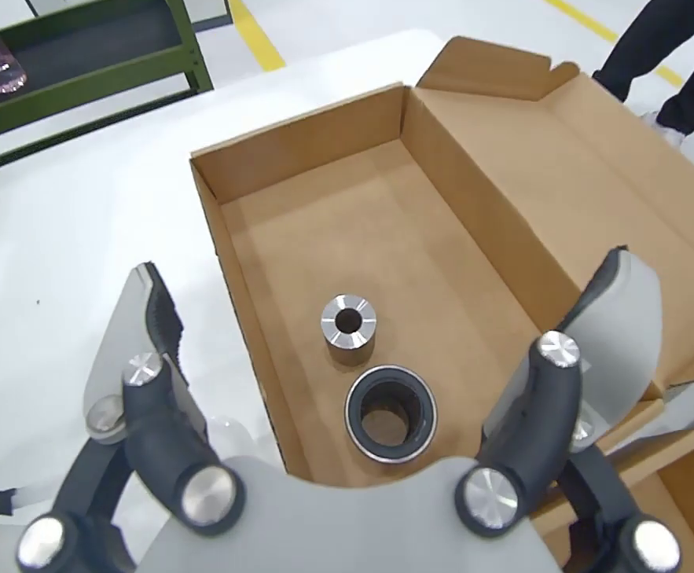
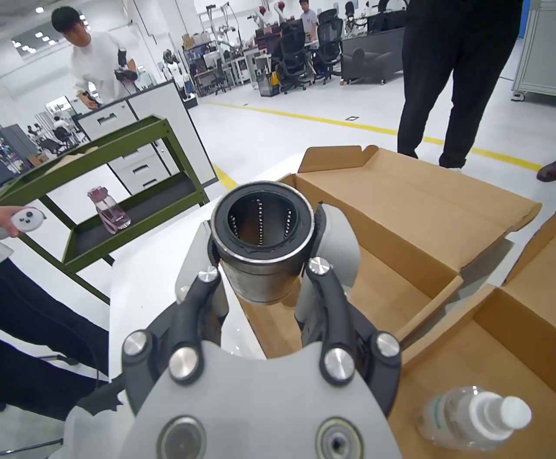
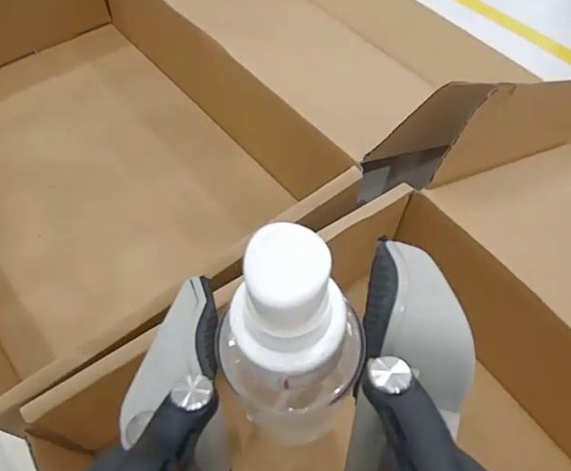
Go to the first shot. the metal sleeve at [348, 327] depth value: 26.9 cm
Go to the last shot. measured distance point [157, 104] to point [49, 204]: 11.4 cm
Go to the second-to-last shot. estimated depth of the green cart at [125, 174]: 169.8 cm
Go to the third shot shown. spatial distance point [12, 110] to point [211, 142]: 16.0 cm
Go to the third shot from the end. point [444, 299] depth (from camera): 30.8 cm
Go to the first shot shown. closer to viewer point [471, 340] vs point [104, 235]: point [471, 340]
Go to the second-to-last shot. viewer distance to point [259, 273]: 10.0 cm
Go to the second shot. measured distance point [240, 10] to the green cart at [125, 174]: 554.6 cm
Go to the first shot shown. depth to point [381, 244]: 33.2 cm
